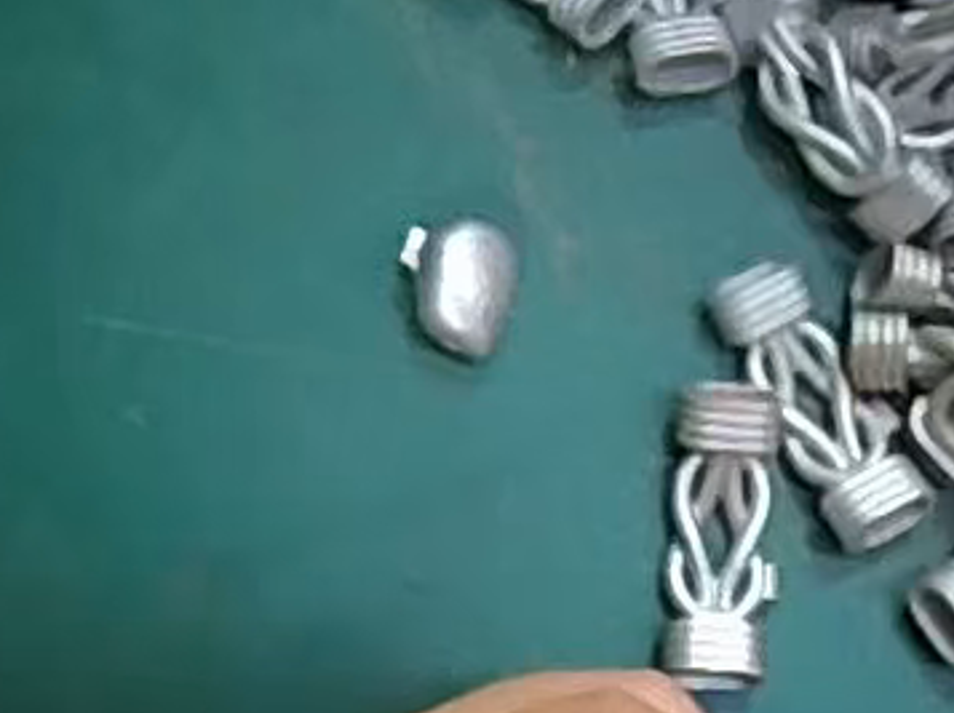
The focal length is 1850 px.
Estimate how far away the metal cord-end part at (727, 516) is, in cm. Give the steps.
Edges: (721, 379), (717, 693)
Physical size ≈ 4.7 cm
Size in pixels = √((721 - 717)² + (693 - 379)²) = 314 px
Distance from the camera = focal length · physical size / size in pixels = 1850 · 4.7 / 314 = 27.7 cm
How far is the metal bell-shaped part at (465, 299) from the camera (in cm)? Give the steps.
Edges: (464, 217), (464, 362)
Physical size ≈ 2.2 cm
Size in pixels = 362 - 217 = 145 px
Distance from the camera = focal length · physical size / size in pixels = 1850 · 2.2 / 145 = 28.1 cm
